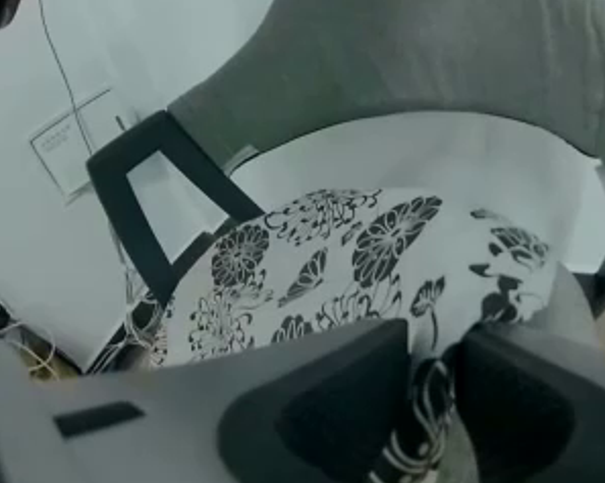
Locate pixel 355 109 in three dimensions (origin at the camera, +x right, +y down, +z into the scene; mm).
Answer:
(60, -168, 370)

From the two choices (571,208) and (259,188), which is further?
(259,188)

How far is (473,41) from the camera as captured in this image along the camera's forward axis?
0.22 meters

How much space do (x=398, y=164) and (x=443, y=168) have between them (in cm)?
8.9

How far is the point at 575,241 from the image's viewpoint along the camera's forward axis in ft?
1.38

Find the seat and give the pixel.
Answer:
(359, 272)

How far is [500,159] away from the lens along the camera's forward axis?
409mm

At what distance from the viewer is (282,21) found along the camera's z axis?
0.33 metres

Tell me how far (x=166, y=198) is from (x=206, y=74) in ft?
1.87

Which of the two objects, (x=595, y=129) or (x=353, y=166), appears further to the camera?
(x=353, y=166)

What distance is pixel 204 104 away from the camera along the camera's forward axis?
1.205ft

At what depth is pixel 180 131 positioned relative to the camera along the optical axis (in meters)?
0.37

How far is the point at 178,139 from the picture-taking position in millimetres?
375

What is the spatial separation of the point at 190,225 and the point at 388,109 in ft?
3.39

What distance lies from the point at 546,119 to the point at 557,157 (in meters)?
0.23

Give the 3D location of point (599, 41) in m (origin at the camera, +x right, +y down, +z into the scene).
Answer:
(0.179, -0.123, 0.104)

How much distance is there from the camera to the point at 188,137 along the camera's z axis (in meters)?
0.38

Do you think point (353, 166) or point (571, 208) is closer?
point (571, 208)

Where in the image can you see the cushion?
[316,251]
